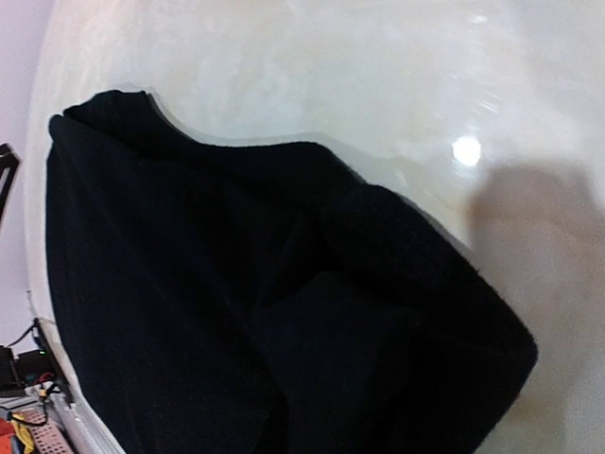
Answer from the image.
Question: Need depth of the point at (520, 160) from the camera. Answer in inches.
Answer: 2.6 inches.

Question: Depth order question: does the point at (306, 21) come after the point at (110, 263) going away from the camera? (Y/N)
Answer: N.

Question: Which is closest to the camera between the point at (503, 60) and the point at (142, 357)?
Answer: The point at (503, 60).

Question: Give the depth of the point at (47, 335) relative to the camera. Answer in inches.
Answer: 16.4 inches.

Question: The point at (143, 190) — depth, in inches?
Answer: 5.5 inches.

Question: Distance from the point at (520, 160) to the point at (306, 21), in inches?
Answer: 3.2 inches.

Question: In three-dimensional space, how far apart are the point at (110, 263) and the point at (143, 190), in inches?
Answer: 2.7 inches.

